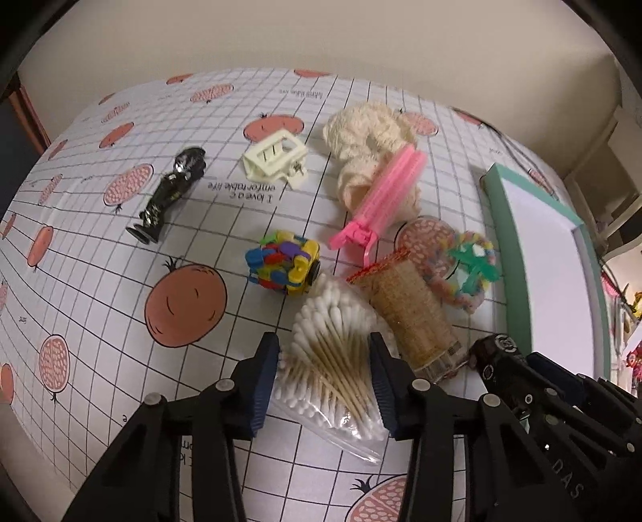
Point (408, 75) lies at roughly 32.4 centimetres from the camera.
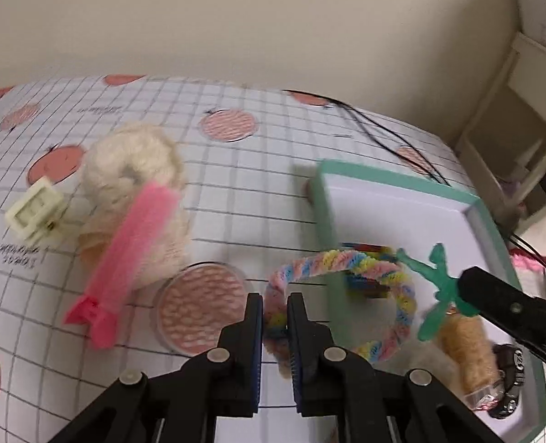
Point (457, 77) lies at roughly 39.4 centimetres from the camera.
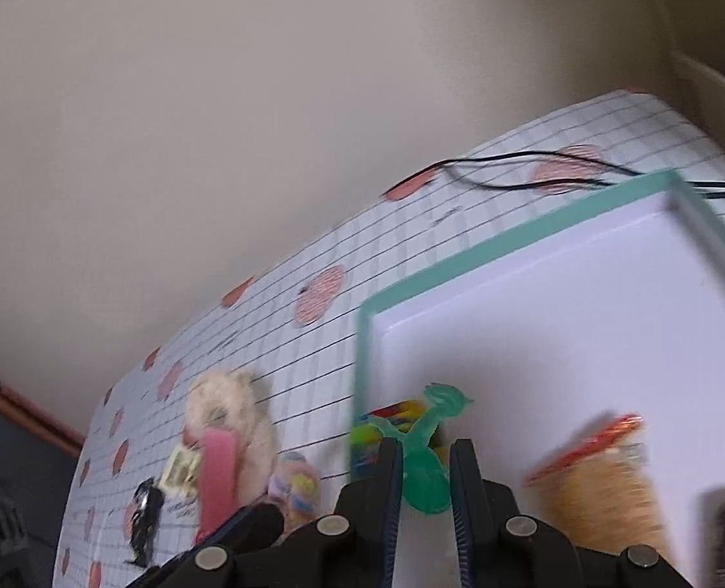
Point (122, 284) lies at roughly 66.0 centimetres from the camera.
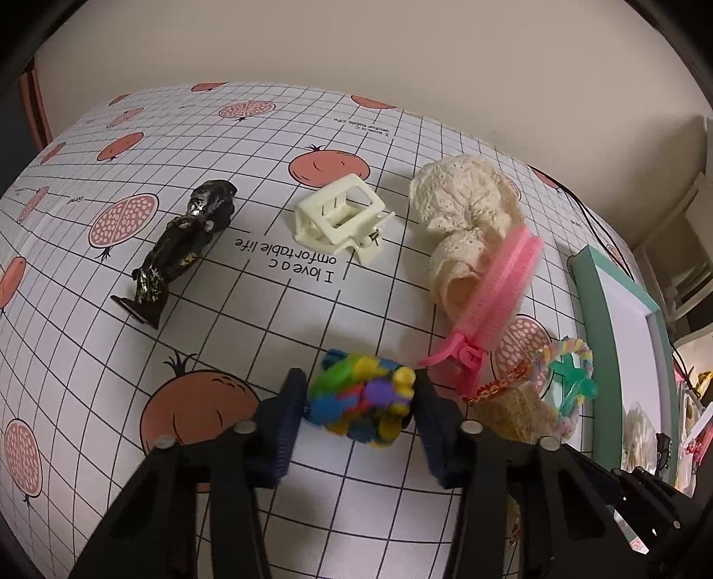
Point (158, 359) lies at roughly 11.8 centimetres from the camera.
